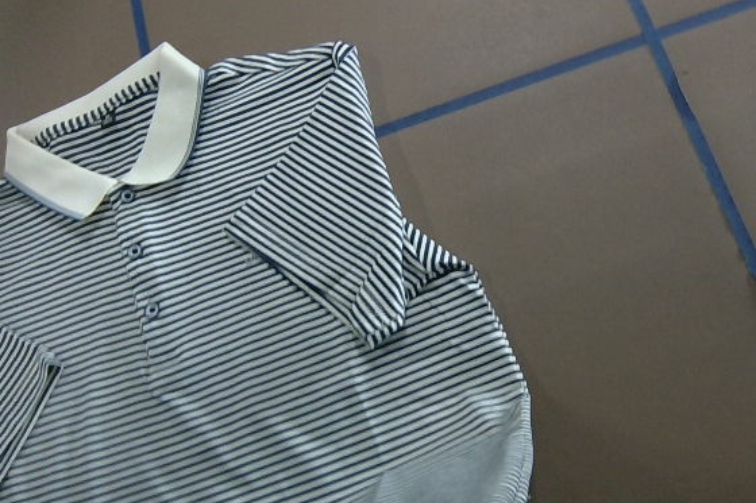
Which is farther from the spot the photo was taken from, the polo shirt or the collar?

the collar

I need the length of the collar. Answer in cm.

17.6 cm

